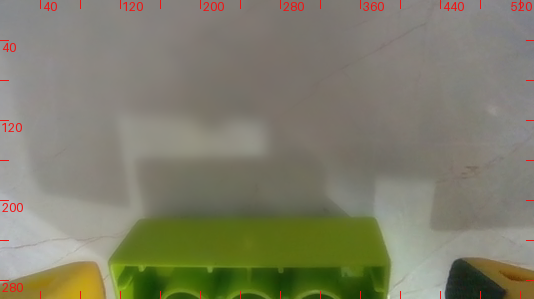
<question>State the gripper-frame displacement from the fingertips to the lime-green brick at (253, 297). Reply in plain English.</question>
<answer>0.6cm to the left, 0.8cm down and 0.2cm forward in the gripper frame.</answer>
